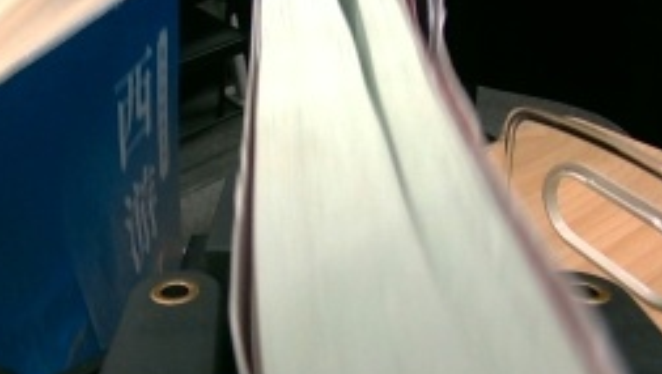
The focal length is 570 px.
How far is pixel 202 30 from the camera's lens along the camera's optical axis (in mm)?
1632

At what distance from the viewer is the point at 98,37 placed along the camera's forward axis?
0.118 m

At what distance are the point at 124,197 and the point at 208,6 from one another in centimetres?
181.4

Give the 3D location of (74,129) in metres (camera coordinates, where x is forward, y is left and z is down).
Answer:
(0.113, 0.052, -0.012)

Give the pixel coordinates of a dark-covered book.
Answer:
(341, 103)

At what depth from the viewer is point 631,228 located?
1.314 ft

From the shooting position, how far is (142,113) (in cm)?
14.6

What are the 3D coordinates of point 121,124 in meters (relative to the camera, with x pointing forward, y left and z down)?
(0.135, 0.050, -0.015)

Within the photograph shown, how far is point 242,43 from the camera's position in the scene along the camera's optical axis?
61.01 inches

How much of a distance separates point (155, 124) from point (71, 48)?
5.1 centimetres

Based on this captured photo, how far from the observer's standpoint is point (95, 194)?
0.126 meters

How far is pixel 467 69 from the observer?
144.9 cm

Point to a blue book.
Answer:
(17, 260)

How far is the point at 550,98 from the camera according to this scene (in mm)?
1403
